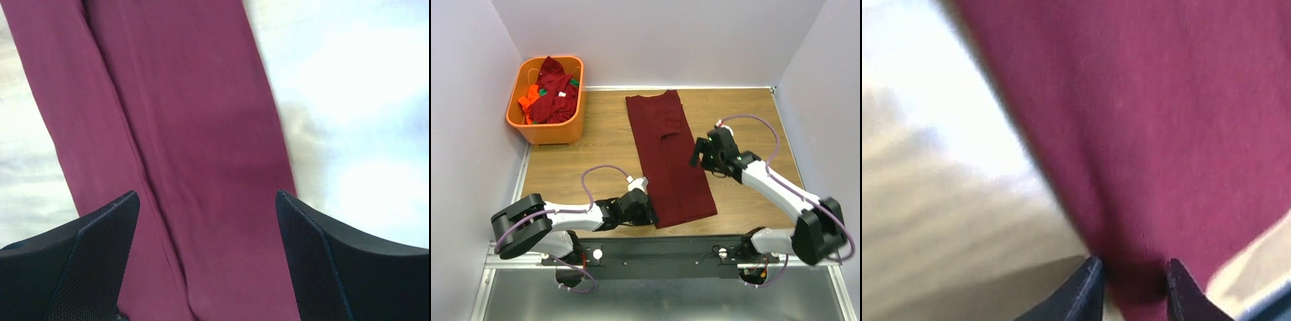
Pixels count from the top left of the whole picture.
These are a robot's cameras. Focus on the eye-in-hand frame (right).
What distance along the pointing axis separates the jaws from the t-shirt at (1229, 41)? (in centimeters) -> 5.7 cm
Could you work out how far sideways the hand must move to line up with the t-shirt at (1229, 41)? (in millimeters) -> right: 29 mm
